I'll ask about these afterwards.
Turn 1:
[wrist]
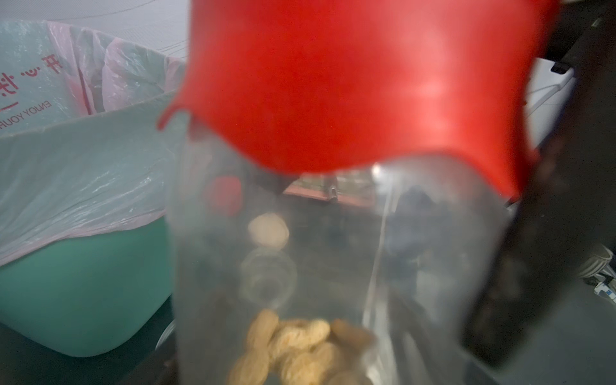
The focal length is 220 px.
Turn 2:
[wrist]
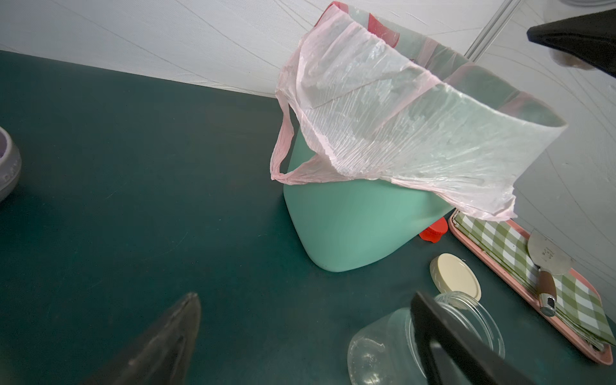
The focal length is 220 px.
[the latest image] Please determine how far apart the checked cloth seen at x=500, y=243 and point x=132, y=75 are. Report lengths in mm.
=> Around 879 millimeters.
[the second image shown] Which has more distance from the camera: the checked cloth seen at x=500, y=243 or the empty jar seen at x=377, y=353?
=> The checked cloth is the farther one.
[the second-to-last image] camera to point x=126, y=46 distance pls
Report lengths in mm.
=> Maybe 238 millimeters.
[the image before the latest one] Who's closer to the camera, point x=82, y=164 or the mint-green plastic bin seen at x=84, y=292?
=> Looks like point x=82, y=164.
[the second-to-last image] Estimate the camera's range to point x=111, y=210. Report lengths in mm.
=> It's 146 millimeters away.
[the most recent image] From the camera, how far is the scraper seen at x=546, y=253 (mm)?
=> About 484 millimeters from the camera.
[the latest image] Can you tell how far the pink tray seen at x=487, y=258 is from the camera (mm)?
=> It's about 435 millimeters away.
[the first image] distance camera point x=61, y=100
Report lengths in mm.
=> I'd estimate 247 millimeters.
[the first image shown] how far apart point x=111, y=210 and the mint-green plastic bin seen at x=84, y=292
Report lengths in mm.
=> Roughly 84 millimeters in a straight line.
